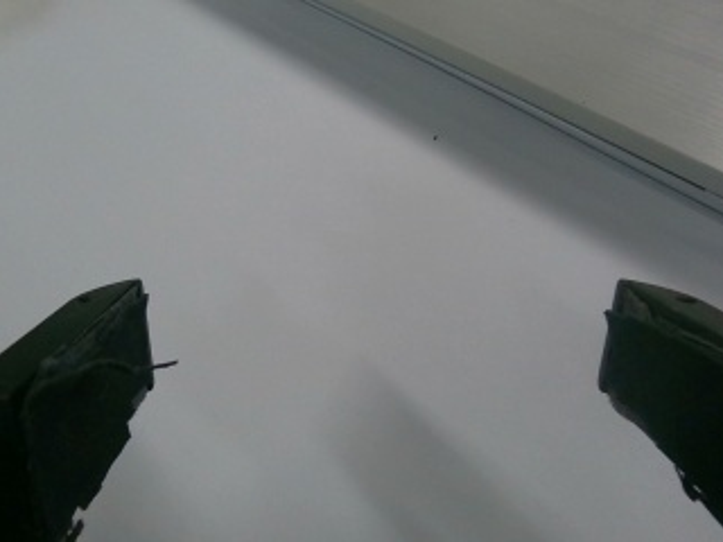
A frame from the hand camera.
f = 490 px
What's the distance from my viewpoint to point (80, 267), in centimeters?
It's roughly 18.2 cm from the lens.

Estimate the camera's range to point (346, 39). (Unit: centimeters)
About 26.6 cm.

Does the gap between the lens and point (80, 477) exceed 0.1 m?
no

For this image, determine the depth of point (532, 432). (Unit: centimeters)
15.2 cm.

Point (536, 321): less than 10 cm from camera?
no

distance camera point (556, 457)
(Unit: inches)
Approximately 5.8 in.

